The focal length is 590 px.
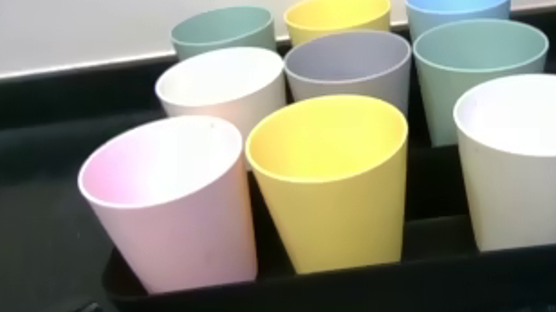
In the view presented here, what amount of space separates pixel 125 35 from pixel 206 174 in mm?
249

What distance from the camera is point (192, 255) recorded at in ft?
0.862

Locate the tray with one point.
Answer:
(385,293)

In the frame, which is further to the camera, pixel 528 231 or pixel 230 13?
pixel 230 13

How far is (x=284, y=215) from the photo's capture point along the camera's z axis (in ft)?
0.846

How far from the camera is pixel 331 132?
0.979ft

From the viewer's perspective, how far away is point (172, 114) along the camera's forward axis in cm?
34.8

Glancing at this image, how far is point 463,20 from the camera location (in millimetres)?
356

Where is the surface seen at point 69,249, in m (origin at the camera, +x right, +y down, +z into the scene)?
(-0.129, 0.059, 0.384)

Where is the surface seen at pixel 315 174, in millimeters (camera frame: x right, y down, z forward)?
(20, 9, 304)

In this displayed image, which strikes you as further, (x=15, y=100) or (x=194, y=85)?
(x=15, y=100)

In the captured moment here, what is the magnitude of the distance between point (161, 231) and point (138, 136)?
0.059 metres

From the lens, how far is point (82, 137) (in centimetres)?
51.5

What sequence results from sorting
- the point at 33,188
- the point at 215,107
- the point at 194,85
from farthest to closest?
the point at 33,188
the point at 194,85
the point at 215,107

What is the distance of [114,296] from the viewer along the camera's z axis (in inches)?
10.83

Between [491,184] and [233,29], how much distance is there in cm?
26.9

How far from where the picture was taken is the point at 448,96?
31.8cm

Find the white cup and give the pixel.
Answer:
(542, 154)

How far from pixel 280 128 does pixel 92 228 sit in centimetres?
17.2
